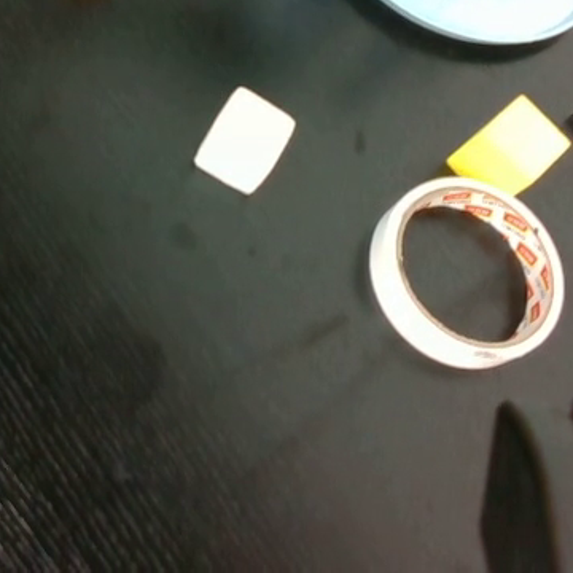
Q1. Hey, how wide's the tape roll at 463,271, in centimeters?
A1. approximately 9.3cm

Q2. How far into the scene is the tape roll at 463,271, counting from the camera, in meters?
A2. approximately 0.486m

